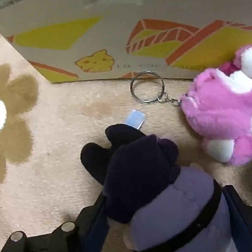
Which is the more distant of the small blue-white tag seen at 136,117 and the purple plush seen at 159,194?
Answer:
the small blue-white tag
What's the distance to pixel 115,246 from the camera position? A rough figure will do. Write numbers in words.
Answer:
one hundred fourteen millimetres
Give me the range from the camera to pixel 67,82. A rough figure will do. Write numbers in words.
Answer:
one hundred forty-nine millimetres
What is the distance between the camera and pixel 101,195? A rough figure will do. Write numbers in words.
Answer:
one hundred one millimetres
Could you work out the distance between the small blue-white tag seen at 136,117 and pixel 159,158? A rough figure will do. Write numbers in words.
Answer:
forty-five millimetres
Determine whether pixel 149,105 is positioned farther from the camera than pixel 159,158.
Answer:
yes
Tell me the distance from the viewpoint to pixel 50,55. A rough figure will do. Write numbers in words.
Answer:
one hundred eight millimetres
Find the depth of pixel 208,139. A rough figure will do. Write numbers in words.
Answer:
one hundred six millimetres
